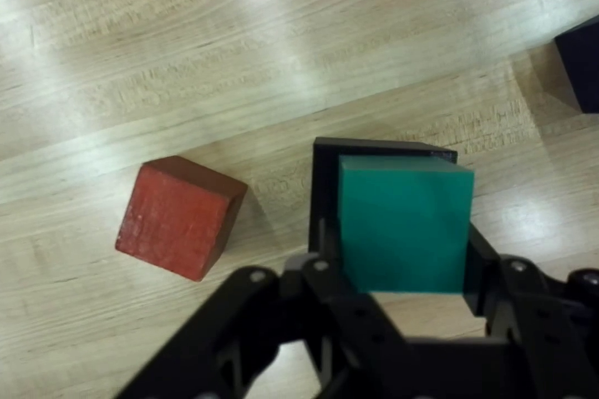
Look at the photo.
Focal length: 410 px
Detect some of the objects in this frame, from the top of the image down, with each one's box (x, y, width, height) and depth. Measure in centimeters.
- black block: [308, 137, 150, 115]; 18.6 cm
- red wooden block: [115, 156, 132, 125]; 21.3 cm

